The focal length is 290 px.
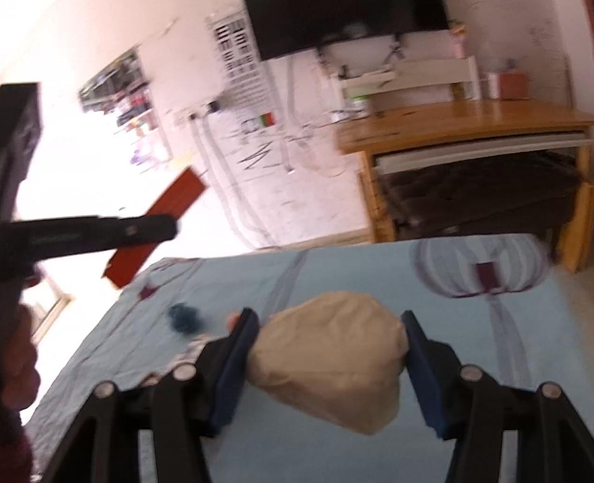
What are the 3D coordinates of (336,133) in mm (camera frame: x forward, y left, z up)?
(1040, -143, 409)

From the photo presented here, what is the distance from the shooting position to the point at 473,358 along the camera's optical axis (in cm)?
16.4

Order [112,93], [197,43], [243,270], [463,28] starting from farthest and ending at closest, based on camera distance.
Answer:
[112,93], [197,43], [463,28], [243,270]

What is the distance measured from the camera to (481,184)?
3.027 ft

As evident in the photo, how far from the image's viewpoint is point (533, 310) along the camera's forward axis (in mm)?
170

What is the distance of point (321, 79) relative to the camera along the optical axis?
4.215ft

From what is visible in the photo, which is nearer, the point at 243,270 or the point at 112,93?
the point at 243,270

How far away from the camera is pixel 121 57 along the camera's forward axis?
1.29 metres

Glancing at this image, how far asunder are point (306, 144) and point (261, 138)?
0.25m

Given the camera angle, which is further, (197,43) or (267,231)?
(267,231)

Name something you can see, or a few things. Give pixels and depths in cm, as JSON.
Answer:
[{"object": "orange carton", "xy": [181, 195], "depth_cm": 18.5}, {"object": "cloth-covered table", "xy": [464, 328], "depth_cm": 18.8}, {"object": "small blue scrap", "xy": [185, 318], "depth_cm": 28.2}, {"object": "beige crumpled paper wad", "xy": [332, 361], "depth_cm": 8.7}]

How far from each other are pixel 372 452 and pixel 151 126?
1.87 m

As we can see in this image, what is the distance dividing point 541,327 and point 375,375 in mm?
176

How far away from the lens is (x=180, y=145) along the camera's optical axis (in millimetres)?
1560

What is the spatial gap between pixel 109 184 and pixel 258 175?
3.838 ft

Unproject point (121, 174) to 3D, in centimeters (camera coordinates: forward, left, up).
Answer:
(171.3, 122.5, 46.1)

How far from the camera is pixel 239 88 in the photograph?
1.36 meters

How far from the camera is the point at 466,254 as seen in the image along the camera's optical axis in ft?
0.84
